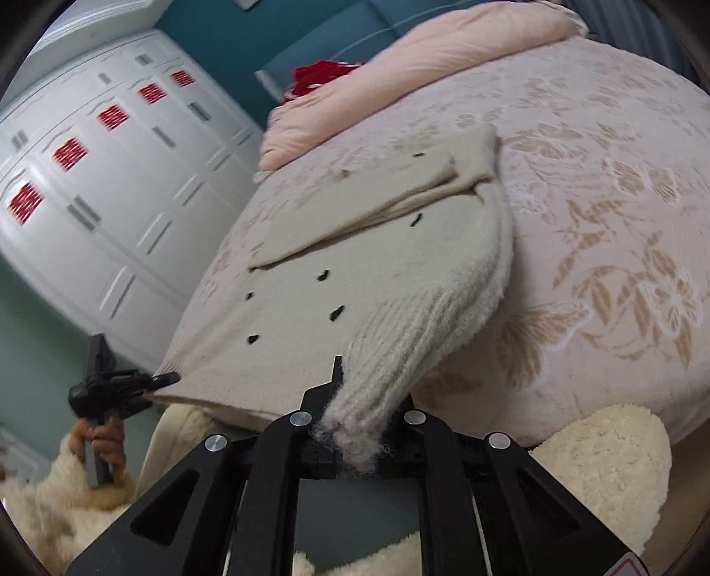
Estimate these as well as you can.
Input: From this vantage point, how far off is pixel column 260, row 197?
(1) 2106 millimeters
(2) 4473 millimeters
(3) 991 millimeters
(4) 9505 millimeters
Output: (3) 991 millimeters
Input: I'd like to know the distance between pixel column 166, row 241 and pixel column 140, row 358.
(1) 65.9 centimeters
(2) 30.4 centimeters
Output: (1) 65.9 centimeters
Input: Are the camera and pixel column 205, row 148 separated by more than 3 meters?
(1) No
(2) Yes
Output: (1) No
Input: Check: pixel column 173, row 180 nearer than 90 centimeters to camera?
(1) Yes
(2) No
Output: (2) No
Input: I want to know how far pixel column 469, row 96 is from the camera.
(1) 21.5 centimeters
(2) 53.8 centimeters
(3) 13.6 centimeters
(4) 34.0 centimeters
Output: (2) 53.8 centimeters
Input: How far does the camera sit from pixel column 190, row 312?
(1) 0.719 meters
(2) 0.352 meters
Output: (1) 0.719 meters
